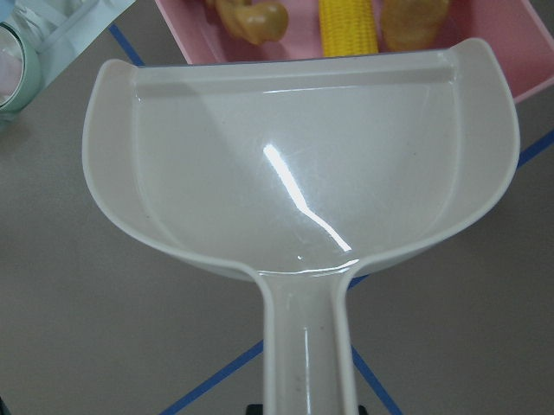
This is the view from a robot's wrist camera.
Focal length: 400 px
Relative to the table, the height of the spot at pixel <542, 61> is 90 mm.
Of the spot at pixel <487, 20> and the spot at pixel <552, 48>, the spot at pixel <487, 20> is lower.
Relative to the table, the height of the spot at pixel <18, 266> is 0 mm.
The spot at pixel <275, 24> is 36 mm above the table.
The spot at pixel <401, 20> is 33 mm above the table.
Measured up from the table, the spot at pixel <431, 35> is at 18 mm.
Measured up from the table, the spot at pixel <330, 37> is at 34 mm.
